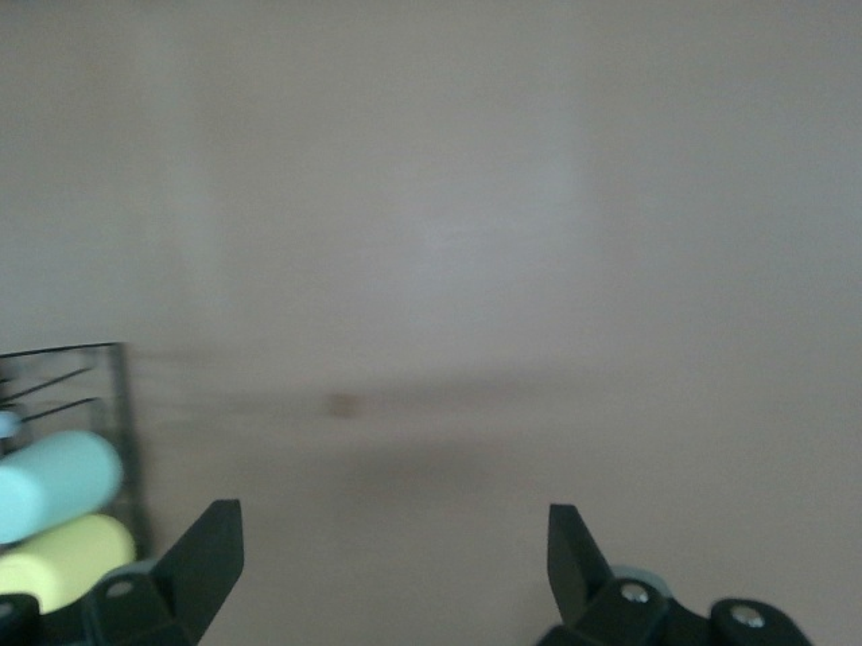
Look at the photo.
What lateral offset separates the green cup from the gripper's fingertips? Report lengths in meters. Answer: About 0.273 meters to the left.
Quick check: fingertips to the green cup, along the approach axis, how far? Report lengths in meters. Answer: Still 0.219 meters.
